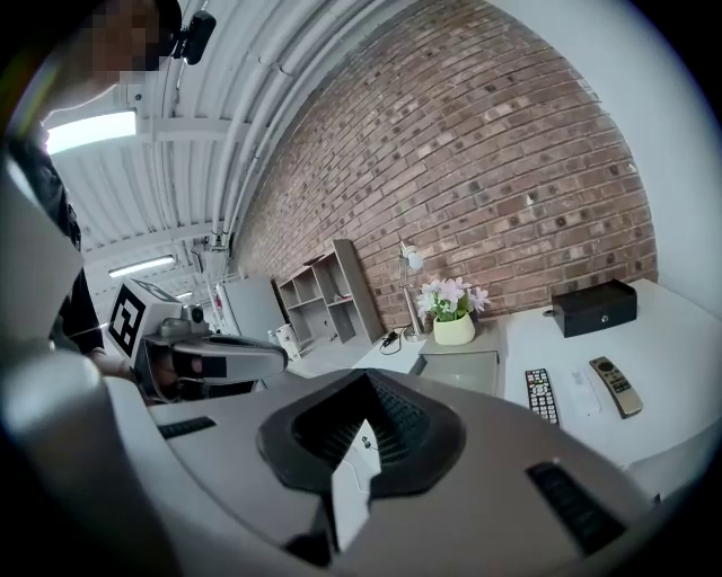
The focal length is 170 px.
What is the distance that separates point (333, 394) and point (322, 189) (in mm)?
1215

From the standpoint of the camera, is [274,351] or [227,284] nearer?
[274,351]

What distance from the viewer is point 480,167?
0.499m

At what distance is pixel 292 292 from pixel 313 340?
0.488 m

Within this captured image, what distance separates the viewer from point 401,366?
1.844 feet

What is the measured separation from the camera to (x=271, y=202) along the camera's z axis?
1.504 m

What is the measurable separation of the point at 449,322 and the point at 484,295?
142 mm

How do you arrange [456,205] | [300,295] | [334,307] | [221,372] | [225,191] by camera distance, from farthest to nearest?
[225,191], [300,295], [334,307], [456,205], [221,372]

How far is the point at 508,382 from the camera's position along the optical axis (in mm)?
295

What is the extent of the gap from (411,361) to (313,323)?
113.7cm

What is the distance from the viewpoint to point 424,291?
0.525 meters

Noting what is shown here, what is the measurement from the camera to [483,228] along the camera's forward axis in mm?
565

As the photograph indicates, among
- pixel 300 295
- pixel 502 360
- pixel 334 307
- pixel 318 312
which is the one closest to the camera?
pixel 502 360

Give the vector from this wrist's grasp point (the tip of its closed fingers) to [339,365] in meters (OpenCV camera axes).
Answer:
(-0.123, 0.330, 0.672)

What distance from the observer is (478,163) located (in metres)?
0.496

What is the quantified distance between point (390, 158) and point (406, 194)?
0.205m

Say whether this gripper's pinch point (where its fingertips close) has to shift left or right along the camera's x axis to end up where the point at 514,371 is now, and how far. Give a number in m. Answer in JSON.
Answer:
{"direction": "right", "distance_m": 0.372}

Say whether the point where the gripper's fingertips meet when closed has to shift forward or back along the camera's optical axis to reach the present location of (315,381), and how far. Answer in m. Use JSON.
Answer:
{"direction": "back", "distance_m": 0.022}

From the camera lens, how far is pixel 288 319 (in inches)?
72.52

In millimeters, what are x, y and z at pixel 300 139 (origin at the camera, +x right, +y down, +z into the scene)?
(-504, -1144, 1028)

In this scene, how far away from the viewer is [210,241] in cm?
239.6

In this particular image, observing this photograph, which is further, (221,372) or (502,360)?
(502,360)

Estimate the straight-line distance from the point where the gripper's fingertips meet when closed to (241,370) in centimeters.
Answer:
10.5

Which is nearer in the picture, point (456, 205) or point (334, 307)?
point (456, 205)

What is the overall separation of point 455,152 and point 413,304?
672mm

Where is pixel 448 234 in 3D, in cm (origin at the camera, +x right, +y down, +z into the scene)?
(34.5, -21.7, 65.7)

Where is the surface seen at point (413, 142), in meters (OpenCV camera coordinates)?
(0.213, -0.646, 0.613)
